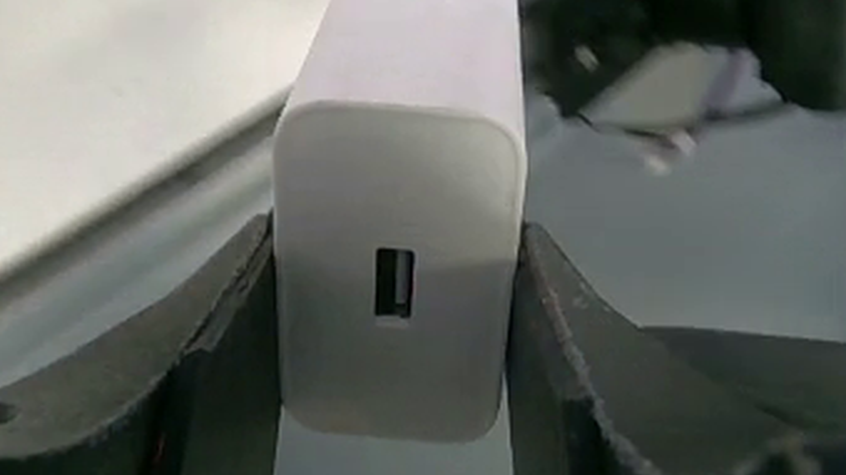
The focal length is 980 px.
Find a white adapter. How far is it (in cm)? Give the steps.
Location: (399, 140)
Edges: (274, 202), (523, 202)
Apparent size = 523 - 274 = 249 px
True size ≈ 3.2 cm
Distance = focal length · true size / apparent size = 980 · 3.2 / 249 = 12.6 cm
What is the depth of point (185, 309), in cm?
10.3
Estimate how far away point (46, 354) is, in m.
0.321
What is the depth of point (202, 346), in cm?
9.3
